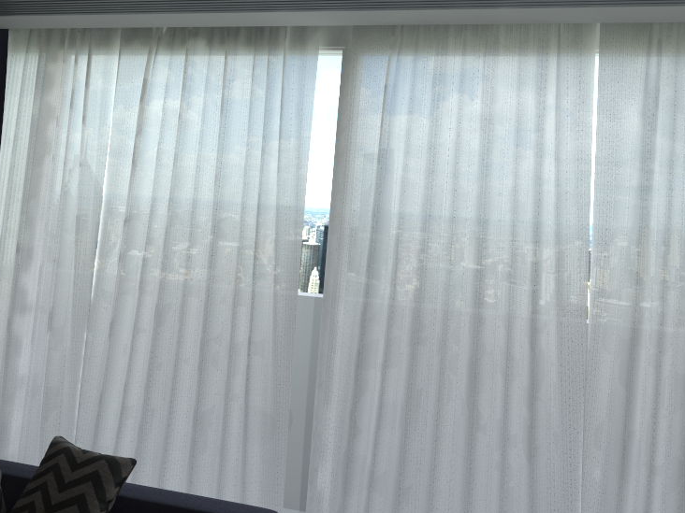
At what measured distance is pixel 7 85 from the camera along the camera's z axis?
173 inches

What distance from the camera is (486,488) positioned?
3593 millimetres

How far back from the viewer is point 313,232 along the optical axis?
3988mm

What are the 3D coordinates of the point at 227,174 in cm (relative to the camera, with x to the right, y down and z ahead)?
(-56, -40, 400)

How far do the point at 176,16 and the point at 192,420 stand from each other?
75.2 inches

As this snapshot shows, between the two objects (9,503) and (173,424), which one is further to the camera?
(173,424)

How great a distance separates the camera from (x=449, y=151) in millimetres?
3654

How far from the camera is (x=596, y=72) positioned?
3635mm

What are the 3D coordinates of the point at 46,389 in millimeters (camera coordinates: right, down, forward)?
(-1471, 650, 4269)

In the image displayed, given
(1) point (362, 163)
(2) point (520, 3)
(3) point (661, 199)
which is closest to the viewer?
(2) point (520, 3)

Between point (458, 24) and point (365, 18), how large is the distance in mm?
428

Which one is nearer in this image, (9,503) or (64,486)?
(64,486)

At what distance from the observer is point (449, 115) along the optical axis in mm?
3651

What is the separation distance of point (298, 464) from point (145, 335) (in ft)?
3.18

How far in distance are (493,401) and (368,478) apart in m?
0.64

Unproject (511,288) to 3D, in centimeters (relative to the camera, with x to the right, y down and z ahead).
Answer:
(71, 13, 352)

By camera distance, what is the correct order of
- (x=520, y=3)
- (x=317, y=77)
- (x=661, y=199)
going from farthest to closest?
(x=317, y=77), (x=661, y=199), (x=520, y=3)

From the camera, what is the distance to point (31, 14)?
395 cm

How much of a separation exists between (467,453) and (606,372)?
0.66 meters

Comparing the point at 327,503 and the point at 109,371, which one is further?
the point at 109,371

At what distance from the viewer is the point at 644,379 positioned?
3401 mm

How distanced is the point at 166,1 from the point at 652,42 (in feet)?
6.88

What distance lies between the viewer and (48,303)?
4.35m
